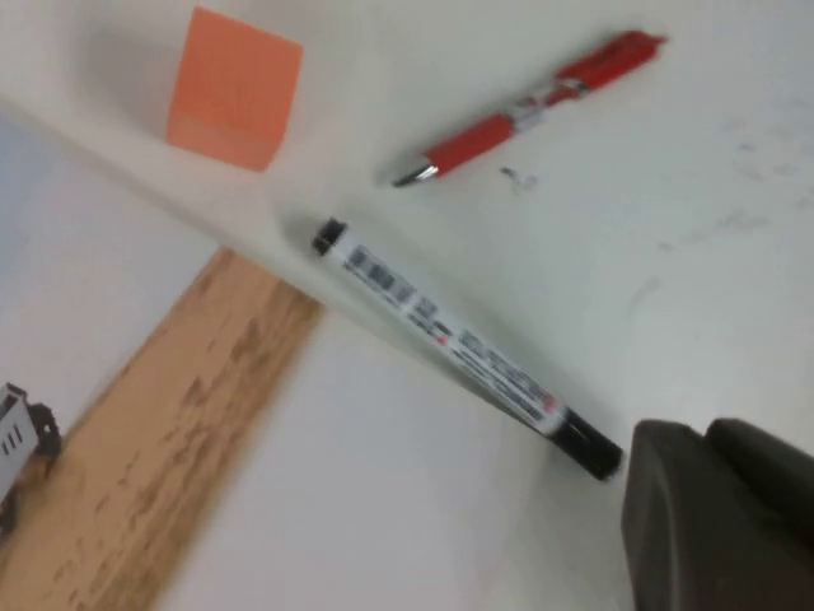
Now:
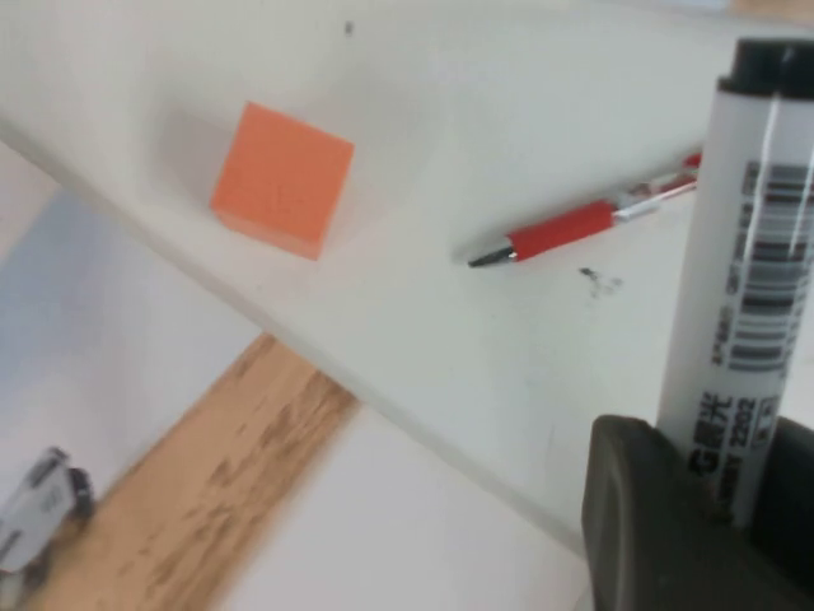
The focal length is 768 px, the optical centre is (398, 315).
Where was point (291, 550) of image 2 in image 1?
[271, 462]
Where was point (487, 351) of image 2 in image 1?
[436, 252]
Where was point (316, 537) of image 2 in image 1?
[293, 447]
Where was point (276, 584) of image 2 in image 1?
[260, 497]
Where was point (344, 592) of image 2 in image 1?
[326, 495]
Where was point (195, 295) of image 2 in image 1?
[146, 210]
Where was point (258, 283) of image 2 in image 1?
[211, 194]
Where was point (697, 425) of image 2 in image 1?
moved
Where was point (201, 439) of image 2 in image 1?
[169, 360]
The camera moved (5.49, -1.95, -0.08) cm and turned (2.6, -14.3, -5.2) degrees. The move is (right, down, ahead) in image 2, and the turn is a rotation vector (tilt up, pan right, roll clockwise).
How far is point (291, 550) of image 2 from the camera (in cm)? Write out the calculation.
In image 1: (271, 462)
Lens distortion: small
Without the rotation = (271, 462) rotated by (-2.6, 14.3, 5.2) degrees = (449, 493)
Parallax in x = 449 − 291 = 158 px
Pixels from centre = 449 − 398 = 51 px
Depth = (focal length × move right − pixels from centre × move ahead) ÷ parallax = (768 × 5.49 − 51 × (-0.08)) ÷ 158 = (4216.32 − (-4.08)) ÷ 158 = 4220.4 ÷ 158 = 26.7 cm
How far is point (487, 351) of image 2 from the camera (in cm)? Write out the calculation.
In image 1: (436, 252)
Lens distortion: small
Without the rotation = (436, 252) rotated by (-2.6, 14.3, 5.2) degrees = (638, 298)
Parallax in x = 638 − 487 = 151 px
Pixels from centre = 638 − 398 = 240 px
Depth = (focal length × move right − pixels from centre × move ahead) ÷ parallax = (768 × 5.49 − 240 × (-0.08)) ÷ 151 = (4216.32 − (-19.2)) ÷ 151 = 4235.52 ÷ 151 = 28.0 cm
